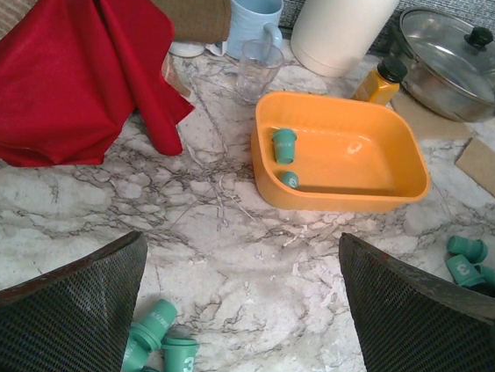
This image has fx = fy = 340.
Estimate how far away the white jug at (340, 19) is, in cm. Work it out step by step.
Real size ~ 12.8 cm
Endpoints: (306, 2), (375, 37)
Apparent size = sqrt((375 - 306)**2 + (37 - 2)**2) = 77 px
Depth = focal length * real size / apparent size = 340 * 12.8 / 77 = 56.5 cm
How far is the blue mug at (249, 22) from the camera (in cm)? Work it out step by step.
Real size ~ 7.2 cm
Endpoints: (231, 22), (278, 22)
Apparent size = 278 - 231 = 47 px
Depth = focal length * real size / apparent size = 340 * 7.2 / 47 = 52.1 cm
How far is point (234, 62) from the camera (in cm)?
56.7
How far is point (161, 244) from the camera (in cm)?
39.2
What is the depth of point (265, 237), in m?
0.432
